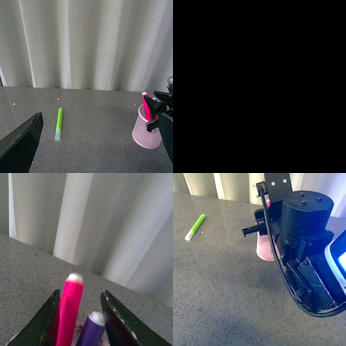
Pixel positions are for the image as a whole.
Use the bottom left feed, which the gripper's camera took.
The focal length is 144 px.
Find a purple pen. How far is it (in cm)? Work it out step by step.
Pixel: (89, 330)
Opposite edges: (83, 327), (102, 334)
Apparent size = sqrt((102 - 83)^2 + (334 - 327)^2) = 20 px
Actual size ≈ 1.4 cm
Depth = focal length * actual size / apparent size = 144 * 1.4 / 20 = 10.1 cm
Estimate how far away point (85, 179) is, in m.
0.250
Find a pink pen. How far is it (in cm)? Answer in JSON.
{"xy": [68, 311], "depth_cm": 10.3}
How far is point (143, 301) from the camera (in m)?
0.301
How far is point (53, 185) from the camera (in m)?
0.330
